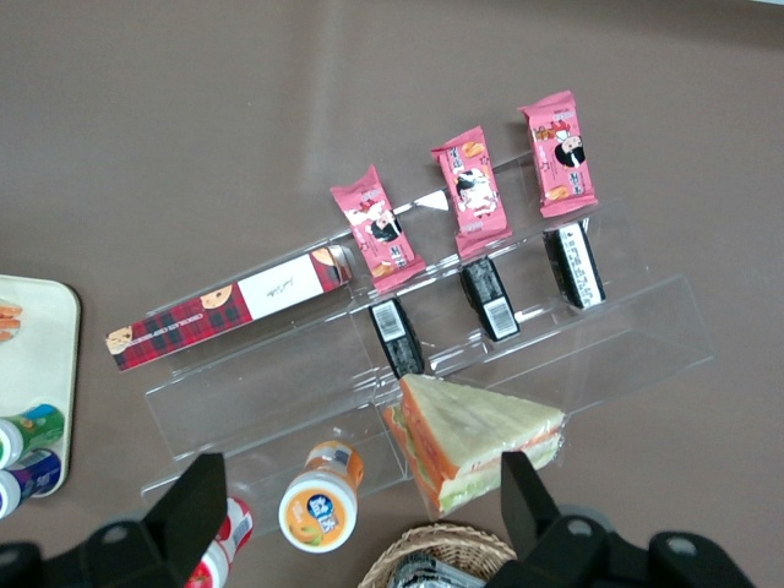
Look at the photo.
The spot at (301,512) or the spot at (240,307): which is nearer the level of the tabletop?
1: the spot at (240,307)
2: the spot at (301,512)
1
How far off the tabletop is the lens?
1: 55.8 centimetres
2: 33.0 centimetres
1
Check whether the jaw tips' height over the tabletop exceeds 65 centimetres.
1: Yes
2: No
2
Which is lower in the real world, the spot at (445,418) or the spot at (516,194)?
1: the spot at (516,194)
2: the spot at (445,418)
1
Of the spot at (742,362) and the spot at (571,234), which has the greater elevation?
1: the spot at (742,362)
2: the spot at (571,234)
2
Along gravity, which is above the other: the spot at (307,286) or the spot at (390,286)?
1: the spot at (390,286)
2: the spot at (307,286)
2
